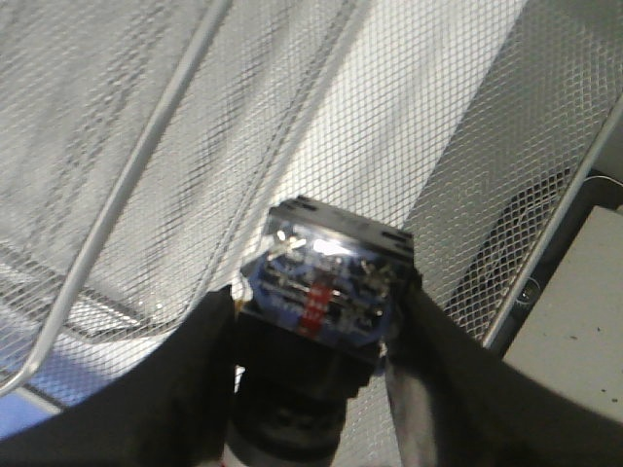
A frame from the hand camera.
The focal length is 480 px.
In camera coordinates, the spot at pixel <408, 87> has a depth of 0.308m.
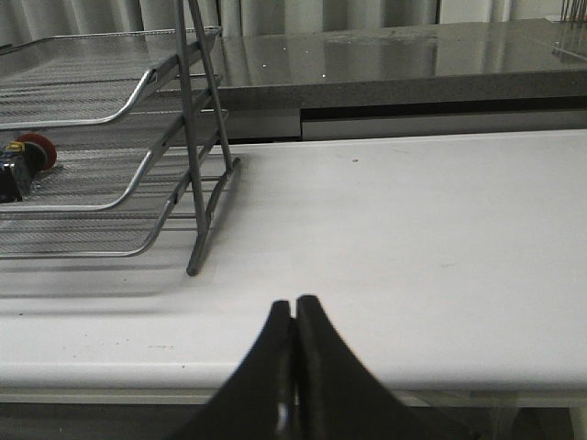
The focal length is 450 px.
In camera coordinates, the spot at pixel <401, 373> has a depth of 0.328m.
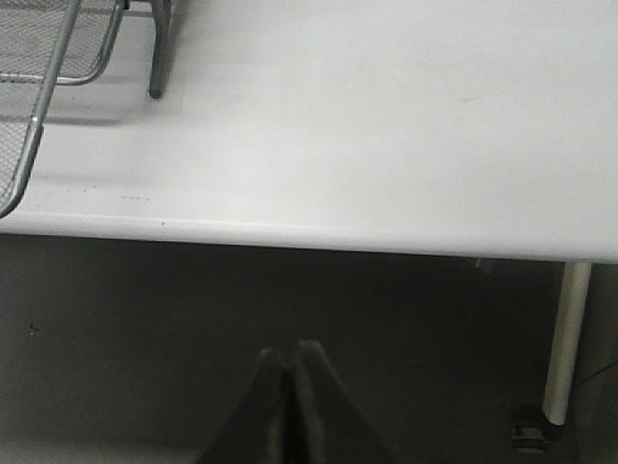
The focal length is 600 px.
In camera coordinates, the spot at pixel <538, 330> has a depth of 1.096m.
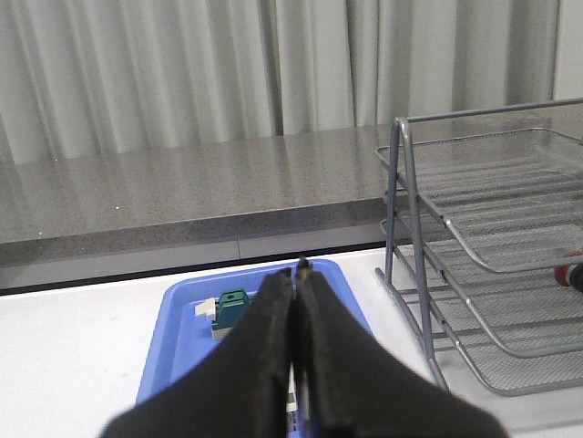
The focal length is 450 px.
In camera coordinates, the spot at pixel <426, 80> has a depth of 1.301m.
